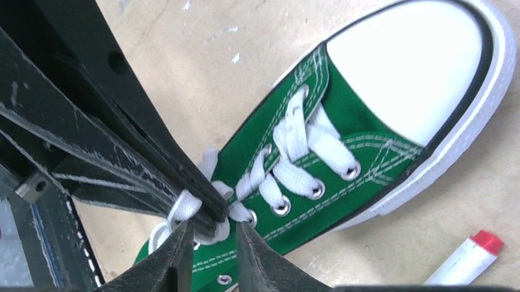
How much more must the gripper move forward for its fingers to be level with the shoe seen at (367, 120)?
3.3 centimetres
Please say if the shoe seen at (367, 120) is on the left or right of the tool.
Right
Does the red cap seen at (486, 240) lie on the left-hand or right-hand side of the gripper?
Right
